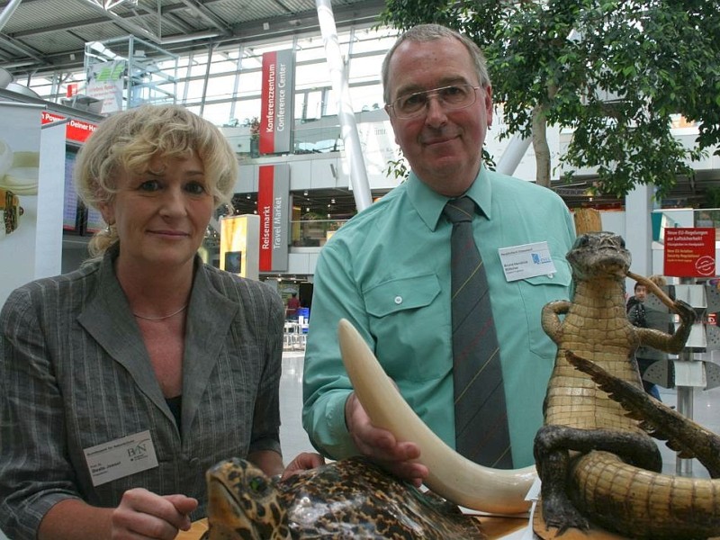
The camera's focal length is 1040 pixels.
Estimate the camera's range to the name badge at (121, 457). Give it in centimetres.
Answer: 146.2 centimetres
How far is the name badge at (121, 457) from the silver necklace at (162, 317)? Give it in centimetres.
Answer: 23.2 centimetres
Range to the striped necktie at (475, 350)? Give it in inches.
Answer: 58.7 inches
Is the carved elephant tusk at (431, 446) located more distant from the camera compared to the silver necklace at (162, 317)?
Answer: no
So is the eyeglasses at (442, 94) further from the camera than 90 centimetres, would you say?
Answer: yes
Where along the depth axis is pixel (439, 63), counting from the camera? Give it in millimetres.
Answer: 1489 millimetres
